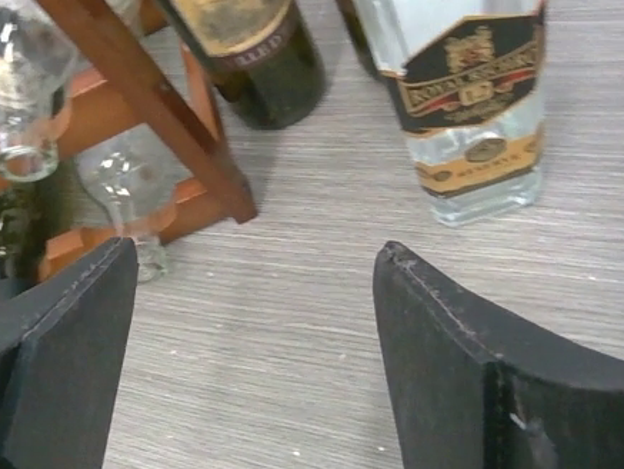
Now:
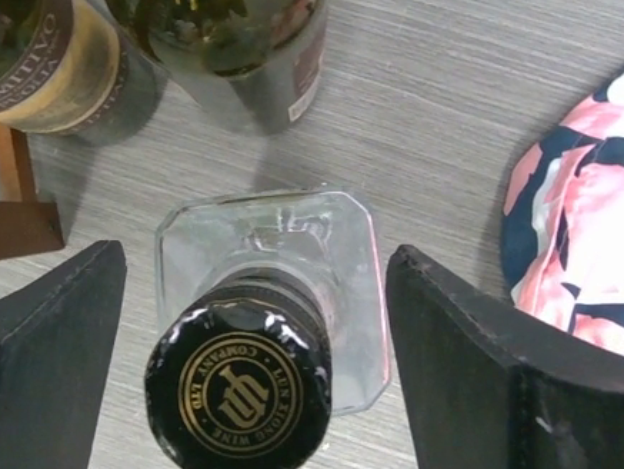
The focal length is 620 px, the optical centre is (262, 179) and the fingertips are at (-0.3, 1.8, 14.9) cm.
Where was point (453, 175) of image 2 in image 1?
[622, 68]
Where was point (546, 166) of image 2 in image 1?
out of view
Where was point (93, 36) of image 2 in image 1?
out of view
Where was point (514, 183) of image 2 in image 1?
out of view
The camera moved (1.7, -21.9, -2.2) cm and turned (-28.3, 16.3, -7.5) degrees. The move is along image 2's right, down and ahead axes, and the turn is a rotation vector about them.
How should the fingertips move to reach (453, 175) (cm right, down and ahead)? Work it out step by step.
In image 1: (622, 68)
Lens distortion: small
Without the rotation = (622, 68) rotated by (28.3, -16.3, 7.5) degrees = (494, -224)
Shift in y = -224 − 175 = -399 px
Pixels from centre = -224 − 179 = -403 px
Depth = (focal length × move down − pixels from centre × move ahead) / shift = (620 × (-21.9) − (-403) × (-2.2)) / (-399) = (-13578 − 886.6) / (-399) = -14464.6 / (-399) = 36.3 cm
Right of the camera = (x − centre x) × depth / focal length = (453 − 262) × 36.3 / 620 = 11.2 cm
Down from the camera = (y − centre y) × depth / focal length = (175 − 179) × 36.3 / 620 = -0.2 cm
Offset = (right, down, depth) − fingertips = (11.2, -0.2, 36.3) − (-0.3, 1.8, 14.9) = (11.5, -2.0, 21.4) cm
Between the fingers? no
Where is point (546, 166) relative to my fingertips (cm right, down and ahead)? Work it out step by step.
In image 1: out of view, so can't triangulate
Depth by eye ≈ 33.0 cm
Right of the camera = (x − centre x) × depth / focal length = (546 − 262) × 33.0 / 620 = 15.1 cm
Down from the camera = (y − centre y) × depth / focal length = (166 − 179) × 33.0 / 620 = -0.7 cm
Offset = (right, down, depth) − fingertips = (15.1, -0.7, 33.0) − (-0.3, 1.8, 14.9) = (15.4, -2.5, 18.1) cm
Between the fingers? no
